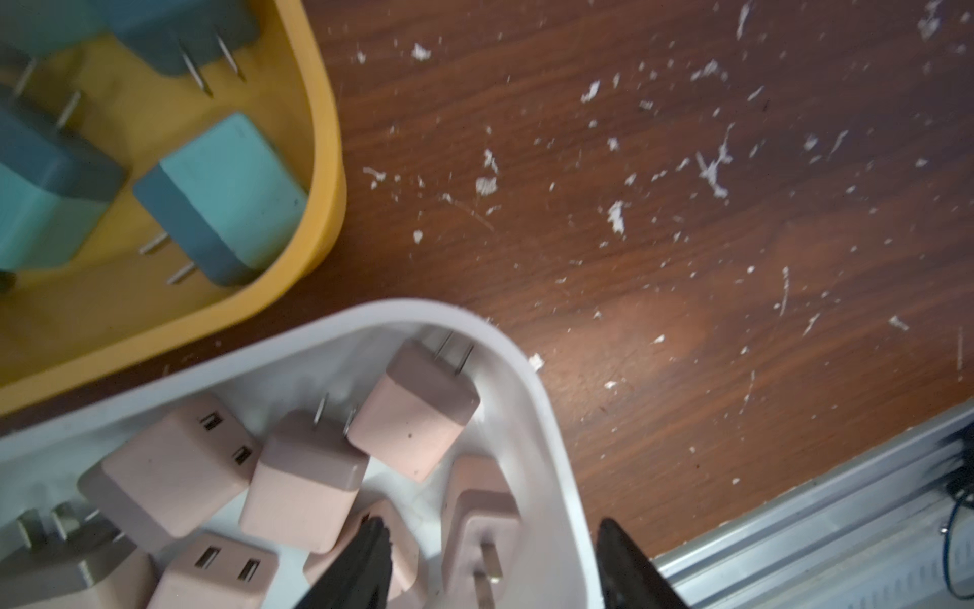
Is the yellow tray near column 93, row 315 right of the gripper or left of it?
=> left
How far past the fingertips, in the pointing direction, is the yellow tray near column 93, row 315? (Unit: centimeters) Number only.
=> 6.4
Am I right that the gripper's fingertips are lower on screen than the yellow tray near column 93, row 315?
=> yes
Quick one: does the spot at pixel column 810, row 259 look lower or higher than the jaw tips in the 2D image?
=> higher
